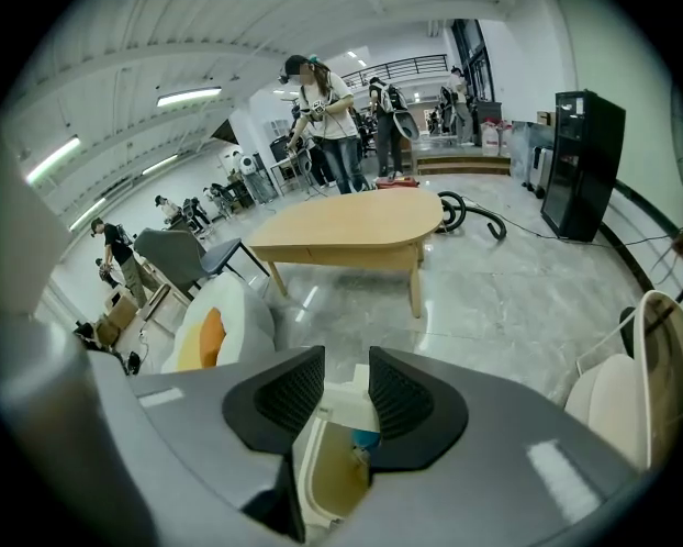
### Find the depth of the spot at pixel (282, 226). [mm]
813

### Work out how far the spot at pixel (337, 378) is from the camera's viewpoint. [mm]
638

### Which object lies further away from the lens, the spot at pixel (311, 151) or the spot at pixel (358, 302)?
spot at pixel (311, 151)

### Find the depth of the spot at pixel (294, 252). [mm]
701

### Where along the depth axis is the spot at pixel (454, 214), counting from the camera, in mm?
986

### Tell me if the spot at pixel (470, 257) is nearer to the camera than 400 mm.
No

### Compute the norm of the vector from the spot at pixel (358, 302) to the spot at pixel (294, 252). [mm]
435

